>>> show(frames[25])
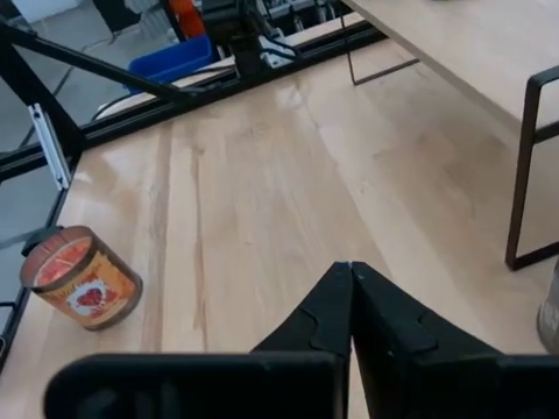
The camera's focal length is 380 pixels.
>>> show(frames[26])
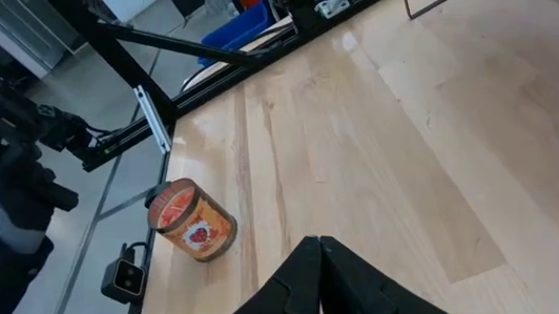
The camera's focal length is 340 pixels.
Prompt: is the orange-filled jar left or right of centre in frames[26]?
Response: Left

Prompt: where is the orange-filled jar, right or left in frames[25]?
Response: Left

